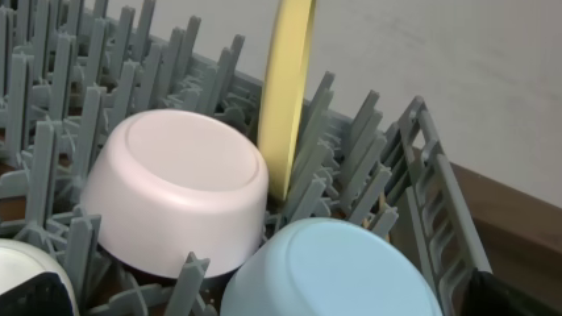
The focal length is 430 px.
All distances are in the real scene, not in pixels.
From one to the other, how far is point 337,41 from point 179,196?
41.7 centimetres

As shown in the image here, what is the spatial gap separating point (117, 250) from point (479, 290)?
193mm

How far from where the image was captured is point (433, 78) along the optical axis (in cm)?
58.3

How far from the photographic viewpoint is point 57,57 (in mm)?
321

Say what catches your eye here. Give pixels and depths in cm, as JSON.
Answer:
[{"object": "blue bowl", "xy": [342, 304], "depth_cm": 20.1}]

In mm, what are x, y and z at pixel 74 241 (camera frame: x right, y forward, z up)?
(-94, 190, -38)

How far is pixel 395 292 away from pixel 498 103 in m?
0.460

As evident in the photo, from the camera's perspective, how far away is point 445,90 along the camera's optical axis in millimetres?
589

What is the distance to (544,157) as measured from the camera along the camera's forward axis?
61.8cm

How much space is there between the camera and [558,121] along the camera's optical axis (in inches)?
23.27

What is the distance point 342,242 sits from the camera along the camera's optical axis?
0.237 m

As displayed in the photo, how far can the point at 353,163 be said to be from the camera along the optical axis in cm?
44.7

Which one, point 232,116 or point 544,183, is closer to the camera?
point 232,116

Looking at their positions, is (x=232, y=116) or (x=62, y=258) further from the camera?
(x=232, y=116)

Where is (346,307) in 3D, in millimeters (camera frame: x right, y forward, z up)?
(30, 200, -69)

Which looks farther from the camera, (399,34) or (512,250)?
(399,34)

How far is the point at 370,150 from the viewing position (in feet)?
1.317

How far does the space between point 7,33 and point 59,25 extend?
150 millimetres
